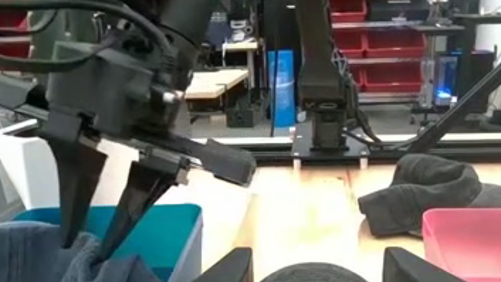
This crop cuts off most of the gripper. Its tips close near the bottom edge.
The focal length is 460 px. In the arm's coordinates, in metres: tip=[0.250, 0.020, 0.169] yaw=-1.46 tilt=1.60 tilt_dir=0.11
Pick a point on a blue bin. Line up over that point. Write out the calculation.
Blue bin: at (166, 235)
Going straight down, the gripper lands: below the picture
Offset right in the picture ~ -0.129 m
Offset up in the picture ~ 0.324 m
Picture right, in the arm's axes = (cos(yaw), sin(yaw)) = (cos(-1.46), sin(-1.46)) = (0.111, -0.994)
Picture up, in the arm's axes = (-sin(yaw), cos(yaw)) = (0.994, 0.111)
Move = offset right * picture right + offset up * picture up = -0.129 * (0.111, -0.994) + 0.324 * (0.994, 0.111) = (0.308, 0.164) m
Target = tip + move = (0.250, 0.020) + (0.308, 0.164) = (0.558, 0.184) m
Length of the move = sqrt(0.308**2 + 0.164**2) = 0.349 m
Already lined up (within 0.02 m)? 0.349 >= 0.02, so no
